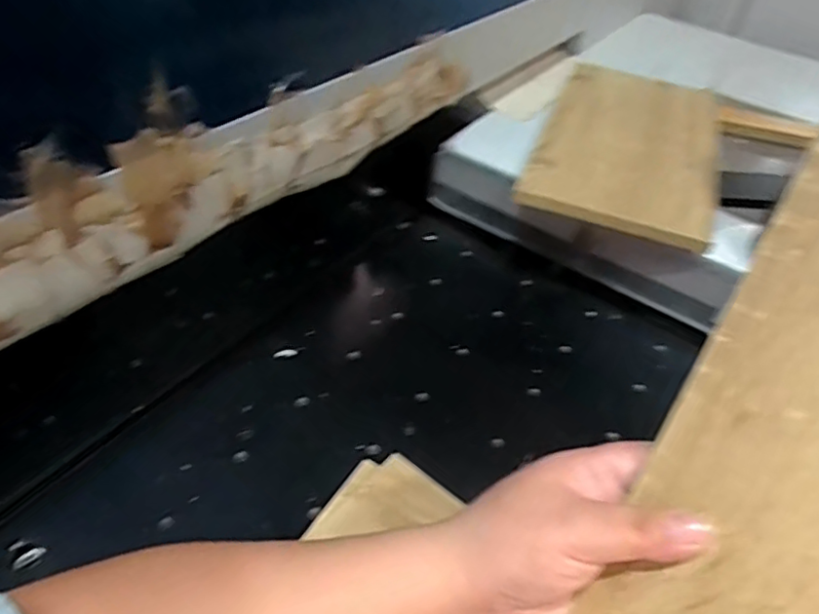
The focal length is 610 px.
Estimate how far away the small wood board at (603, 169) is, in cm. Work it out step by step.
Edges: (530, 153), (717, 205)
True size ≈ 22.3 cm
Size in pixels = sqrt((717 - 530)^2 + (205 - 153)^2) = 194 px
Distance from the camera = focal length * true size / size in pixels = 610 * 22.3 / 194 = 70.1 cm
